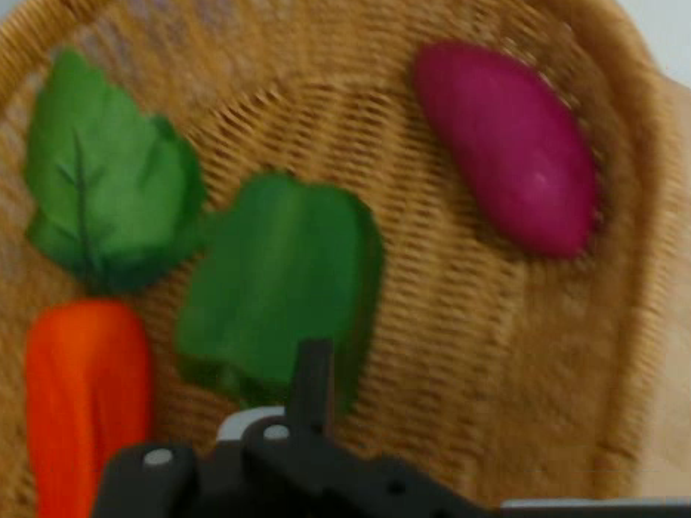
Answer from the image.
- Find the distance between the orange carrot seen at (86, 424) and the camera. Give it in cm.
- 30.8 cm
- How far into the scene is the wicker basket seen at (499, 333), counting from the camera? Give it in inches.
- 13.4 in
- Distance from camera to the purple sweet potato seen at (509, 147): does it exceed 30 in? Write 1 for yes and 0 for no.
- 0
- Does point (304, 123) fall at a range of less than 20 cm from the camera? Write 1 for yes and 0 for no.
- 0
